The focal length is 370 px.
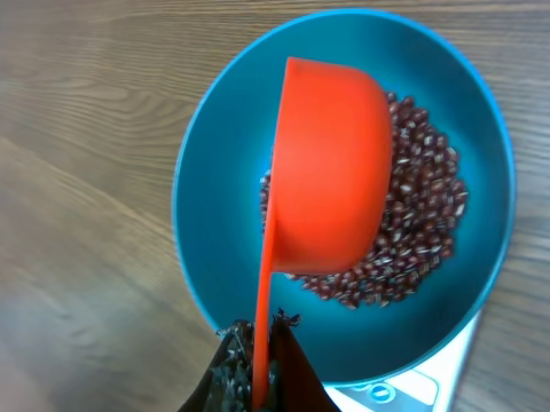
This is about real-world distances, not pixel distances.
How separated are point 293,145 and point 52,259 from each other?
0.500 metres

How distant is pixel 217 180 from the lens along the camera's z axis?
0.758 ft

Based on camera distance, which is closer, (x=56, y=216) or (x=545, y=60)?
(x=545, y=60)

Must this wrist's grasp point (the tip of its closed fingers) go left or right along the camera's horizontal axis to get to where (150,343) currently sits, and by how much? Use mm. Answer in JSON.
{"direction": "left", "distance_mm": 121}

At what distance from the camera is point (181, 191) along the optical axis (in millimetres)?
214

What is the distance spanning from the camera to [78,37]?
500mm

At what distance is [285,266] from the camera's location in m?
0.107

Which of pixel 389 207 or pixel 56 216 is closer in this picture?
pixel 389 207

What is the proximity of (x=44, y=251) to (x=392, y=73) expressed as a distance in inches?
19.80

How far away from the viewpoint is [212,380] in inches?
2.49

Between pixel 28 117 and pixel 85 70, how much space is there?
162mm

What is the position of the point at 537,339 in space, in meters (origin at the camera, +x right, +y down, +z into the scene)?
(0.140, 0.071, 0.199)

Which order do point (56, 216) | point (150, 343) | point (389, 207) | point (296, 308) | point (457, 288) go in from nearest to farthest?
point (457, 288) < point (389, 207) < point (296, 308) < point (150, 343) < point (56, 216)

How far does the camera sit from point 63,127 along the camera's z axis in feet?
1.633

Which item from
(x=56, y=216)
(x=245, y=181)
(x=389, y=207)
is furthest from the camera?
(x=56, y=216)

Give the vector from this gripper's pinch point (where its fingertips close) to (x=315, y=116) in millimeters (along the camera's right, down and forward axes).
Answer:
(13, -58, 3)

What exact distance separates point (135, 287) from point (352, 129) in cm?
34.8

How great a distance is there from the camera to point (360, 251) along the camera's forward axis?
0.353 feet

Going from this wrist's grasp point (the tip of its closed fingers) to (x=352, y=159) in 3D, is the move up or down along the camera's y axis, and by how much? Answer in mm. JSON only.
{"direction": "up", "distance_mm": 46}

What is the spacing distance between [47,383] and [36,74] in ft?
1.468

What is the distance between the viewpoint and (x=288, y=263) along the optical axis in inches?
4.17

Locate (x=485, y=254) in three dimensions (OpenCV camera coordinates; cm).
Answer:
(8.3, 1.9, 14.7)

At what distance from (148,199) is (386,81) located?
0.903 ft

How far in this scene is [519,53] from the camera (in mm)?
214

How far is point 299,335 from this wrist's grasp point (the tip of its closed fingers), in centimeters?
11.0

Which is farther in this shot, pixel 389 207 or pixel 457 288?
pixel 389 207

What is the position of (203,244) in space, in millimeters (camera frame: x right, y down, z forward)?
(-42, 23, 218)
